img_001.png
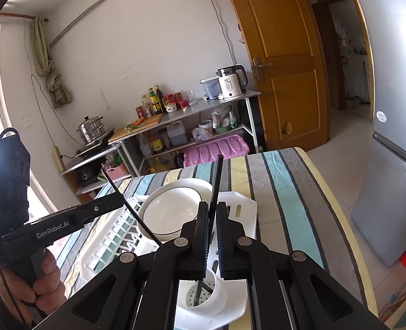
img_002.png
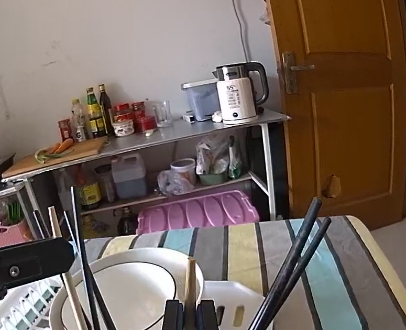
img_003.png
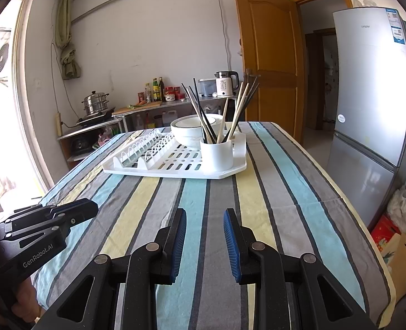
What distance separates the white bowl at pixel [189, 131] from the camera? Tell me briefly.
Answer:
About 0.418m from the camera.
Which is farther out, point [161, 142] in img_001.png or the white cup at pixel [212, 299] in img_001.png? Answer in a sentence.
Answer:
Point [161, 142] in img_001.png, it's more distant.
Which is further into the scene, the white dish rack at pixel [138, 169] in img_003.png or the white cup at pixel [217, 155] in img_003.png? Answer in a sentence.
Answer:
The white dish rack lies farther out.
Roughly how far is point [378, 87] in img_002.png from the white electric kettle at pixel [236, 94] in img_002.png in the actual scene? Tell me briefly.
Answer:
Around 0.784m, point to point.
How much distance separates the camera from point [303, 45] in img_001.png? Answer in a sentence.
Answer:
Its depth is about 1.057m.
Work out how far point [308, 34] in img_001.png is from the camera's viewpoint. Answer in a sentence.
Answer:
It's roughly 0.997m from the lens.
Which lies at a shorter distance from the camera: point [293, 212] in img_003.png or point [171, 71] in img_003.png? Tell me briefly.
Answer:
Closer: point [293, 212] in img_003.png
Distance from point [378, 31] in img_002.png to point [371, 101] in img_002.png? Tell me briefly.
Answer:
Looks like 0.369m.
